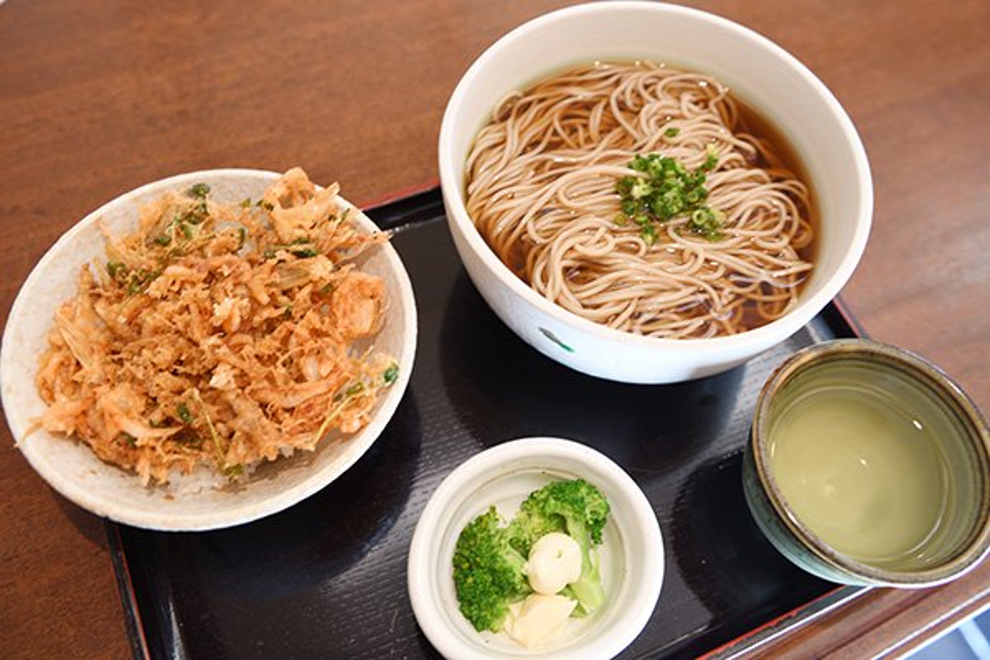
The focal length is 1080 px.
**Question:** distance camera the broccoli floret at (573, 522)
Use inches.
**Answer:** About 14.2 in

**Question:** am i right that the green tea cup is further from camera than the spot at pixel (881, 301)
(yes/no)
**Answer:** No

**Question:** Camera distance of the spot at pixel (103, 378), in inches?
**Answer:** About 14.6 in

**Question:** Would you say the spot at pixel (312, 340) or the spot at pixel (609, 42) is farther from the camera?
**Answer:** The spot at pixel (609, 42)

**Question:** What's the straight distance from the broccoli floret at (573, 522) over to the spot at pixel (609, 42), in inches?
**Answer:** About 7.9 in

